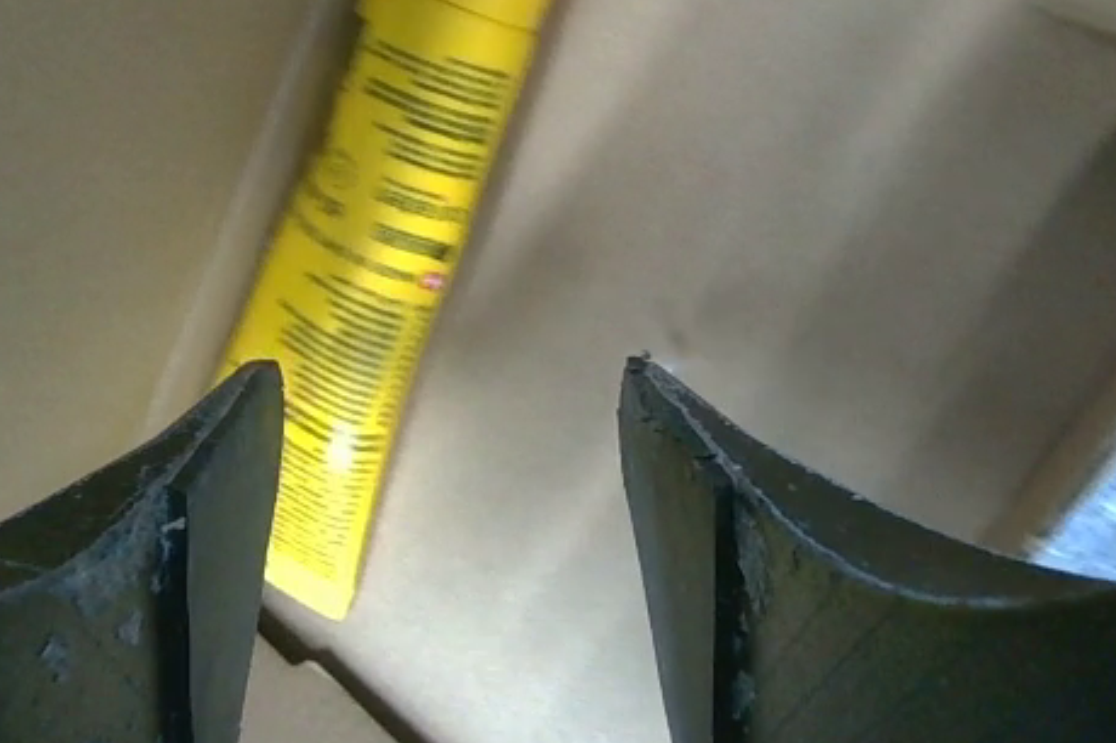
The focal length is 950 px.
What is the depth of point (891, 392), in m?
0.179
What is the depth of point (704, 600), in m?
0.101
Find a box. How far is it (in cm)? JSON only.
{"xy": [809, 197], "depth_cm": 17.3}
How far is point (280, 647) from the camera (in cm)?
20.9
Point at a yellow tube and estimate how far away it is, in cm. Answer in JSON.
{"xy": [408, 197], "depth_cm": 16.3}
